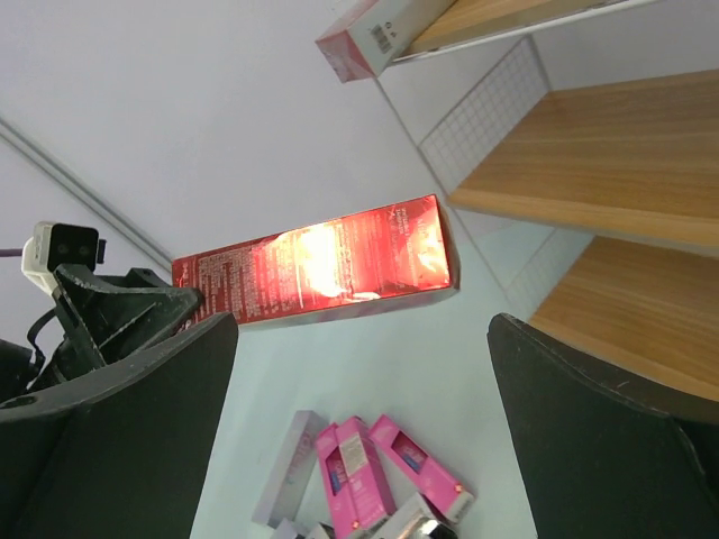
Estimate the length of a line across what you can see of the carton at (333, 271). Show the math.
Real span ~ 17.3 cm
Edge pixels: (202, 304), (453, 243)
Span in the image = sqrt((453 - 202)**2 + (304 - 243)**2) = 258 px
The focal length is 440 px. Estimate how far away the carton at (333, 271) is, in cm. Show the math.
Distance = focal length * real span / span in the image = 440 * 17.3 / 258 = 29.5 cm
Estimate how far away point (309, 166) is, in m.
0.77
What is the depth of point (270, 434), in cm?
77.8
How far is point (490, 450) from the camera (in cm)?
52.1
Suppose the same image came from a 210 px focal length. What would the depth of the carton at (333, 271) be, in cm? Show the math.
Distance = focal length * real span / span in the image = 210 * 17.3 / 258 = 14.1 cm
